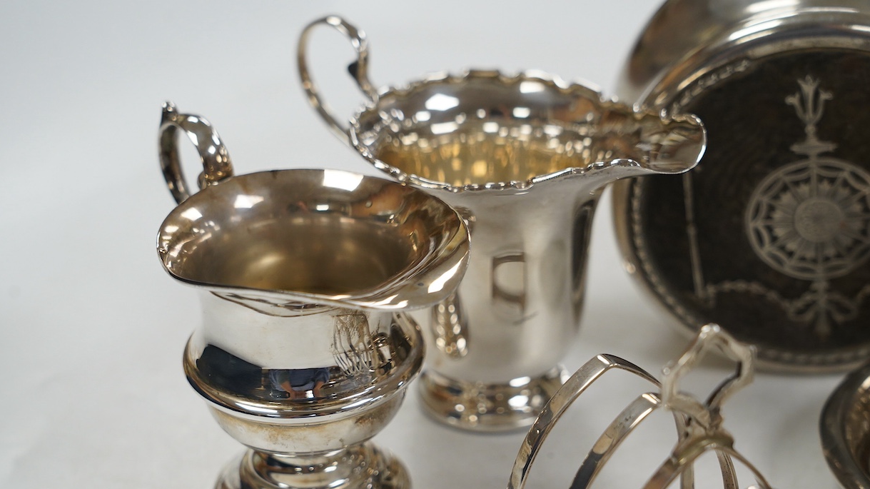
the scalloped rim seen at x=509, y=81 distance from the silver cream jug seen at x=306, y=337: 13.3 centimetres.
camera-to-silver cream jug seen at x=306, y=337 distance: 39.5 centimetres.
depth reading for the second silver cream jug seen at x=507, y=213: 42.9 centimetres.
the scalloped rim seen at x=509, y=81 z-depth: 49.2 centimetres.
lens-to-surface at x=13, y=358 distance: 50.3 centimetres.
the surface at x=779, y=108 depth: 46.7 centimetres.
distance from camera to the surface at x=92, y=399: 48.5 centimetres.
